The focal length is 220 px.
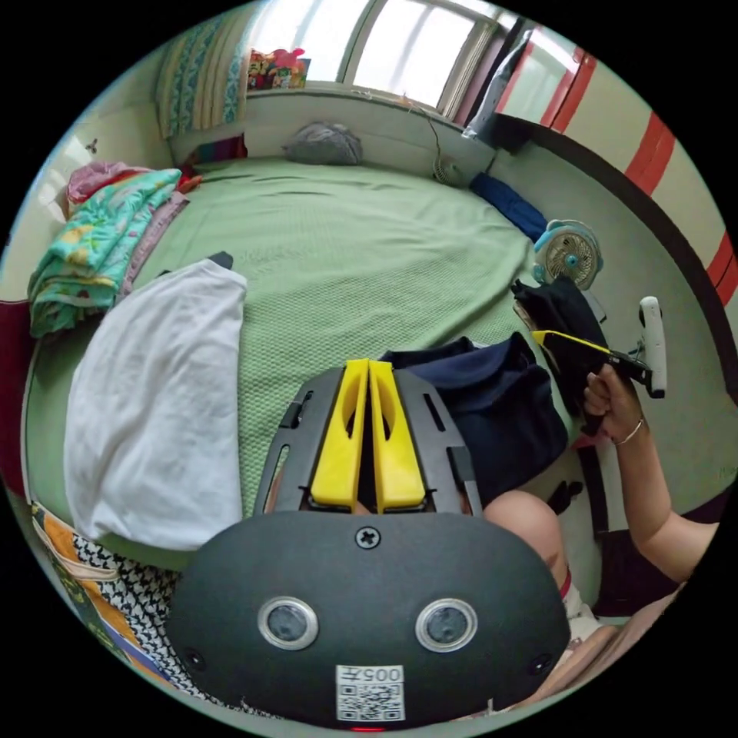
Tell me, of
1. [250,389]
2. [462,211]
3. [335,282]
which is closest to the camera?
[250,389]

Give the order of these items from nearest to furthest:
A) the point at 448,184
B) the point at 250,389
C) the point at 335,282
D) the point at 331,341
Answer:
1. the point at 250,389
2. the point at 331,341
3. the point at 335,282
4. the point at 448,184

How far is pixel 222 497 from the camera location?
7.56 inches

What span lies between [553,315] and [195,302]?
0.707 metres

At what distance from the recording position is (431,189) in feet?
3.024

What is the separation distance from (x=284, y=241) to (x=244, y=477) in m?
0.478

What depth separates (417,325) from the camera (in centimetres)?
39.4

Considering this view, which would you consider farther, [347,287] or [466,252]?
[466,252]

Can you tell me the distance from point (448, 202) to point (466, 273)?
68.5 cm

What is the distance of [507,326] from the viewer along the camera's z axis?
1.523ft

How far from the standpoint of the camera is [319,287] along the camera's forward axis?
14.53 inches

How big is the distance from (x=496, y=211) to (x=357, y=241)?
1.270 m

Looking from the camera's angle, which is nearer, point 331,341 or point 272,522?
point 272,522

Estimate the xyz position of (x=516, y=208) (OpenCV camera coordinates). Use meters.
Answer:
(0.968, -1.107, 1.002)

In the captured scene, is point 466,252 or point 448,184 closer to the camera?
point 466,252

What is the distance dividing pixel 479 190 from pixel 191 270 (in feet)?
6.208

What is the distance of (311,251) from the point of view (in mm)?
416

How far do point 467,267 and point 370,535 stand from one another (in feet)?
2.181

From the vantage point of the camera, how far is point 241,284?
0.277m

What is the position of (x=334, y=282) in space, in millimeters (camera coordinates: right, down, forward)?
(-73, -172, 385)

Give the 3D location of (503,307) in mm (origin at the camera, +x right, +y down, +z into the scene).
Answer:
(342, -171, 491)

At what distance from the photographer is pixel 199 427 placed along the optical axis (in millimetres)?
207

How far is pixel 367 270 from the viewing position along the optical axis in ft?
1.396
